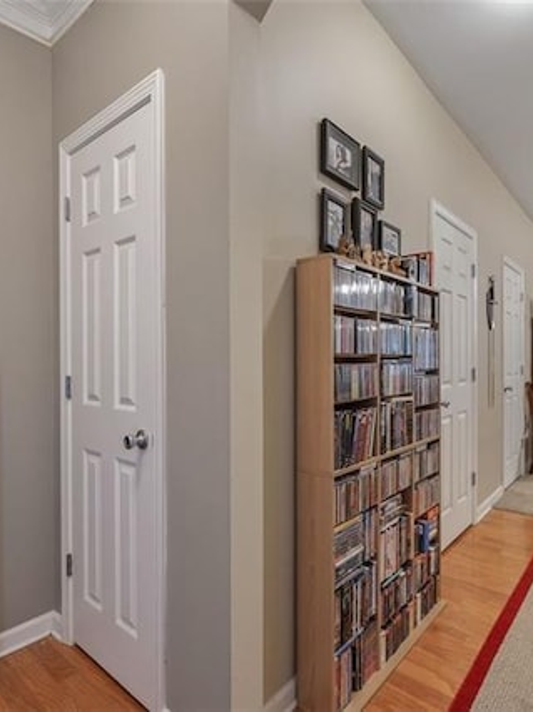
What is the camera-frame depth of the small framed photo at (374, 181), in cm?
210.9
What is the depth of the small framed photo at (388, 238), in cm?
224.3
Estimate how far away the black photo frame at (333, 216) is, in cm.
183.9
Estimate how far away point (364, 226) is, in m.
2.025
